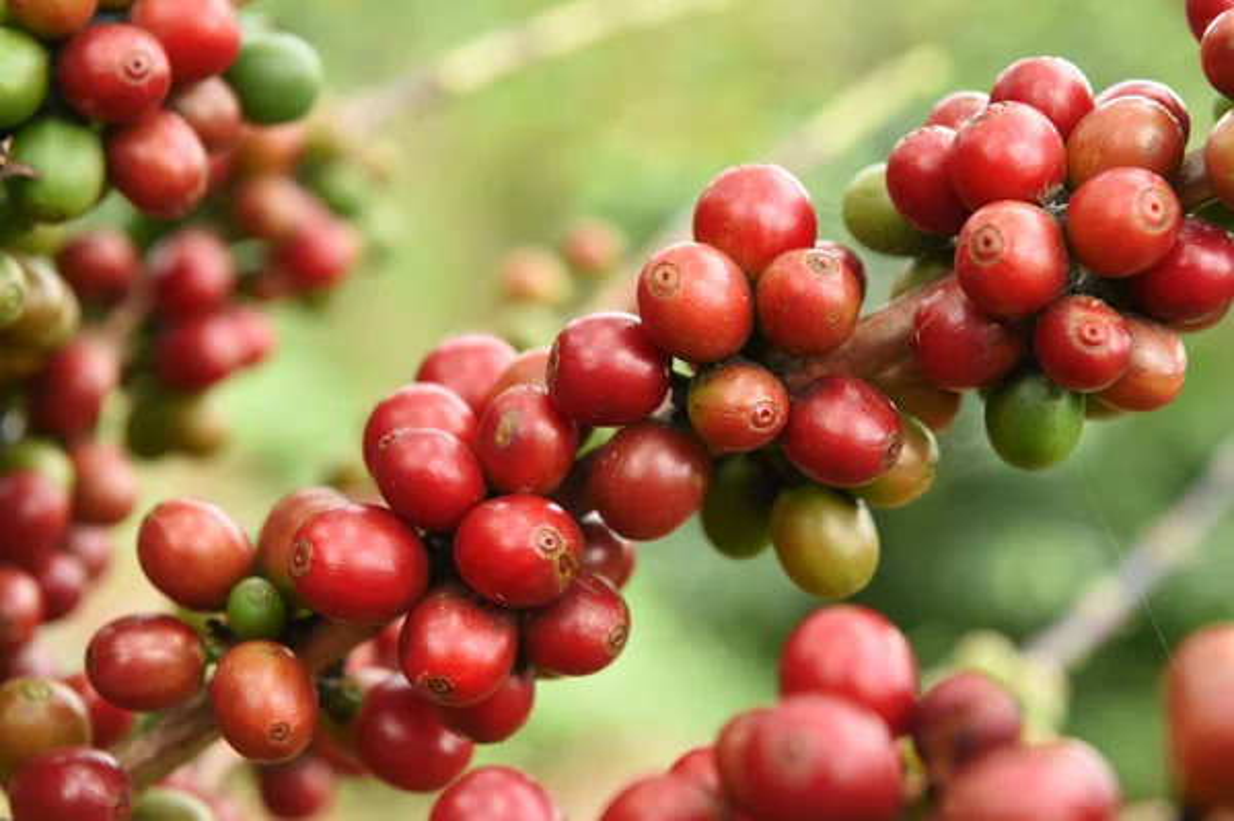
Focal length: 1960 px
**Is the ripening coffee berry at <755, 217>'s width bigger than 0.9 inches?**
no

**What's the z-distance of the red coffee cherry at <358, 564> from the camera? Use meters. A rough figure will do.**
0.21 meters

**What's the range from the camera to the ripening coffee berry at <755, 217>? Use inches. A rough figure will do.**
9 inches

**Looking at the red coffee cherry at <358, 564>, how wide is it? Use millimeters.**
13 millimeters

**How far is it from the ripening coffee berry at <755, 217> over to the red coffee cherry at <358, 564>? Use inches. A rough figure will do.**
2 inches

